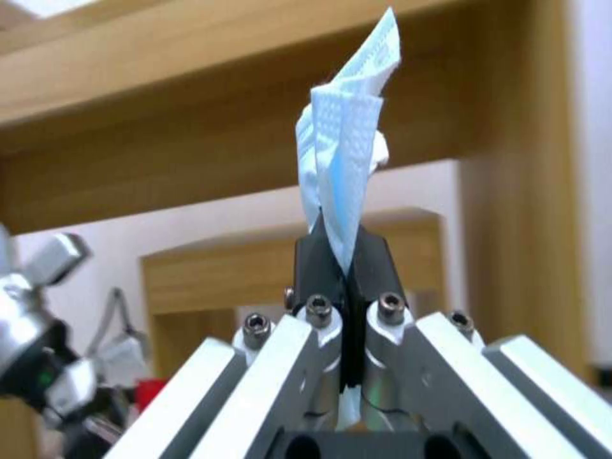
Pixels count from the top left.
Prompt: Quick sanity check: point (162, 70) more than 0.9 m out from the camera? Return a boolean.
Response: False

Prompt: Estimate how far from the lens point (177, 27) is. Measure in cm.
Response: The camera sees point (177, 27) at a depth of 38.5 cm.

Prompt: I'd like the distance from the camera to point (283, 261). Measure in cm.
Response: Along the camera's viewing axis, point (283, 261) is 48.5 cm out.

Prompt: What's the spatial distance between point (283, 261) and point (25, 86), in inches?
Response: Point (283, 261) and point (25, 86) sit about 15.4 in from each other.

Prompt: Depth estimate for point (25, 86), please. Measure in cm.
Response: From where the picture was taken, point (25, 86) is about 41.4 cm away.

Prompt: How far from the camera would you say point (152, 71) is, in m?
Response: The distance between the lens and point (152, 71) is 0.390 m.

